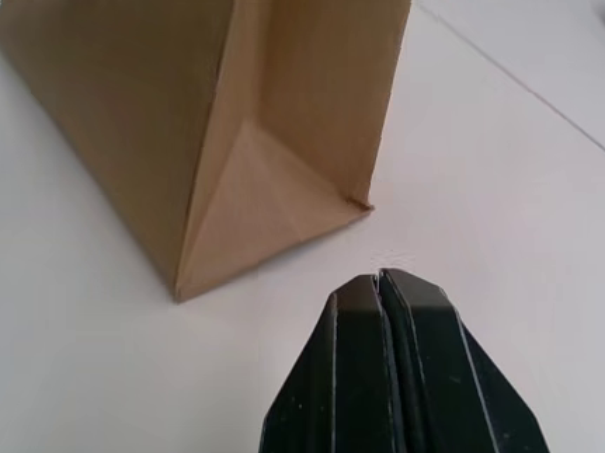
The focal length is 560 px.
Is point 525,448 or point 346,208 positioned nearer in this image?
point 525,448

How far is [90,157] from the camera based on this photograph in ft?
0.777

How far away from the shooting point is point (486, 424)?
59 millimetres

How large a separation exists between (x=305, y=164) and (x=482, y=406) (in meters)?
0.192

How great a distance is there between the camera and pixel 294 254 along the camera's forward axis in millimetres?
225

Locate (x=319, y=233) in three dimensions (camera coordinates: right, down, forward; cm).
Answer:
(0.7, 0.3, 23.2)

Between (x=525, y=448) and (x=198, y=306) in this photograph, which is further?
(x=198, y=306)

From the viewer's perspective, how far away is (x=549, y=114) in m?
0.369

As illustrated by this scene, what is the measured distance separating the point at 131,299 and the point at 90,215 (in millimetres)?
47

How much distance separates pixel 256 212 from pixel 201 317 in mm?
49

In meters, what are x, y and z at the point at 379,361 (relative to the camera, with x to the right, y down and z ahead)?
(0.009, 0.016, 0.066)

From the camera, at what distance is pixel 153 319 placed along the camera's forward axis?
0.197m

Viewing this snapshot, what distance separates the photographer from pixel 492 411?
0.060 meters

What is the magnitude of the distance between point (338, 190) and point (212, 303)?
78 millimetres

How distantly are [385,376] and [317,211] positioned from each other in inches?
6.86

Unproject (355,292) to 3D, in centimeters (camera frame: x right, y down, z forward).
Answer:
(0.8, 1.0, 8.1)

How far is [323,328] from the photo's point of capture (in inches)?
2.88

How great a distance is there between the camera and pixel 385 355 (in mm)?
67

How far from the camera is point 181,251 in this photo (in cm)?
19.9
